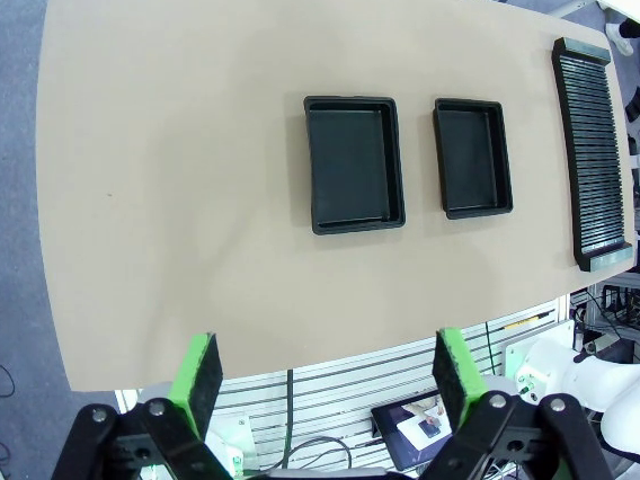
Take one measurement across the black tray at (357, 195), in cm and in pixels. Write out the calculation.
Real size ≈ 12.8 cm
Opposite edges: (312, 166), (399, 160)
Size in pixels = √((399 − 312)² + (166 − 160)²) = 87 px
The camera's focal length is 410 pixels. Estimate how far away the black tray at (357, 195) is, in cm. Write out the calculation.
Distance = focal length × real size / size in pixels = 410 × 12.8 / 87 = 60.3 cm
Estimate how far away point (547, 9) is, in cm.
190.8
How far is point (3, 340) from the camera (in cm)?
112.2
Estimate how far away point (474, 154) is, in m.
0.653
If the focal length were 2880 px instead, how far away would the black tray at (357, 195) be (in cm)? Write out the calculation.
Distance = focal length × real size / size in pixels = 2880 × 12.8 / 87 = 423.7 cm
